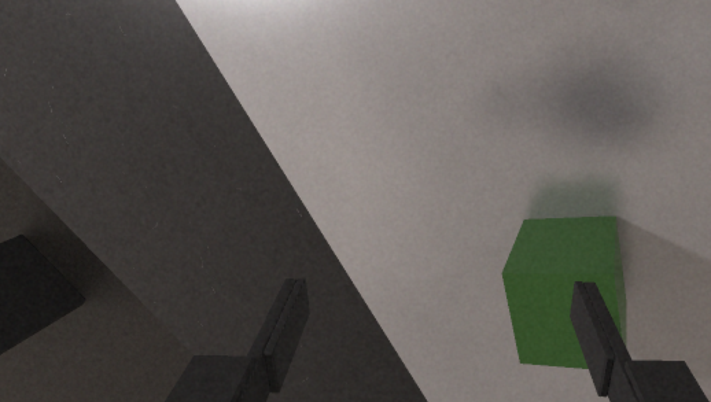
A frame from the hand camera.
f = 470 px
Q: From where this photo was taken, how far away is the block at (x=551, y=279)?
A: Roughly 7.1 inches.
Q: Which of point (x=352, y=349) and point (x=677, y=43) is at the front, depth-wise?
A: Point (x=677, y=43) is nearer the lens.
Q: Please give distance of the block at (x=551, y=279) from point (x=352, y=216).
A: Around 5.1 inches.
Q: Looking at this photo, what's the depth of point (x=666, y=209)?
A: About 7.5 inches from the camera.
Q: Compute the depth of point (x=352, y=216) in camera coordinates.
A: Maybe 11.2 inches.
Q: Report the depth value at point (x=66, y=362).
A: 90.0 inches.
